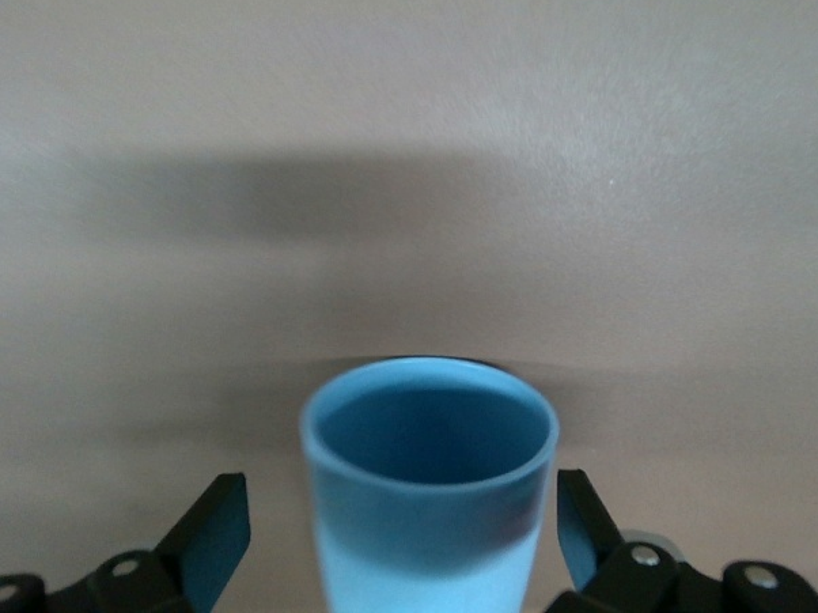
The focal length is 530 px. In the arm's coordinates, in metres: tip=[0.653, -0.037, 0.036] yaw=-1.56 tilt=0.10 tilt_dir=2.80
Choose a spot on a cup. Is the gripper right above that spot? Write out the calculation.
Cup: at (430, 450)
Going straight down, the gripper lands at: (403, 480)
Gap right in the image ≈ 0.008 m
Gap up in the image ≈ -0.005 m, ignoring height (the point only appears above the landing spot because of the viewpoint)
Image right, in the arm's axes = (cos(yaw), sin(yaw)) = (cos(-1.56), sin(-1.56)) = (0.011, -1.000)
Image up, in the arm's axes = (-sin(yaw), cos(yaw)) = (1.000, 0.011)
Move = gap right × image right + gap up × image up = 0.008 × (0.011, -1.000) + (-0.005) × (1.000, 0.011) = (-0.005, -0.008) m
New position = tip + move = (0.653, -0.037) + (-0.005, -0.008) = (0.648, -0.045) m
Distance to move = √((-0.005)² + (-0.008)²) = 0.009 m
Lined up (within 0.02 m)? 0.009 < 0.02, so yes
